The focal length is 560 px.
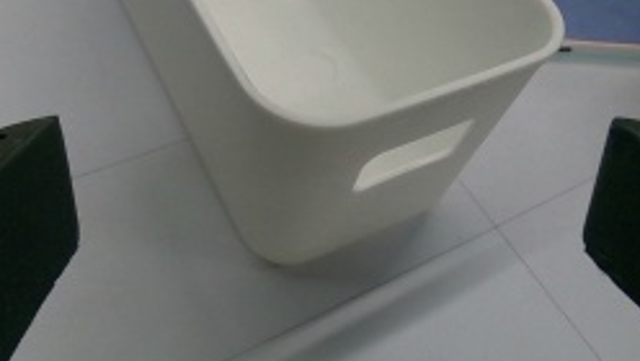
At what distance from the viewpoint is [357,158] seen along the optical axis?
0.15 metres

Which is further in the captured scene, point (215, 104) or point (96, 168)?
point (96, 168)

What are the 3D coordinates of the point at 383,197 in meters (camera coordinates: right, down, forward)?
(0.021, 0.006, 0.189)

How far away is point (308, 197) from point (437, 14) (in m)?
0.09

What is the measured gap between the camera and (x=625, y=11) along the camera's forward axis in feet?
1.07

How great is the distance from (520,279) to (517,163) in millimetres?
57

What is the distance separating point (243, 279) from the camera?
20.7 cm

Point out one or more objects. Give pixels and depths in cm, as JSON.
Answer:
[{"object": "bin", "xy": [316, 34], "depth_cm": 28.1}, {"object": "phone", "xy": [612, 6], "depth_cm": 32.8}]

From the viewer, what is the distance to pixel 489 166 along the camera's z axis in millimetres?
253

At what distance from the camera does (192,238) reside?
214mm

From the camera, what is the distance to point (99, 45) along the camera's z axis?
0.860 ft

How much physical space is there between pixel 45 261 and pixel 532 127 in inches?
9.34

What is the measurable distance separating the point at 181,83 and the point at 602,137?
0.20 meters

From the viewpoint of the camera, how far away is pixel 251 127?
0.14 metres

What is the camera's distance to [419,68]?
229 millimetres

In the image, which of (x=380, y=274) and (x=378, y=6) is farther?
(x=378, y=6)

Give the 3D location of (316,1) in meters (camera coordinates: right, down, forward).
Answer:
(-0.002, -0.092, 0.288)

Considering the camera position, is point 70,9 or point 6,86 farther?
point 70,9
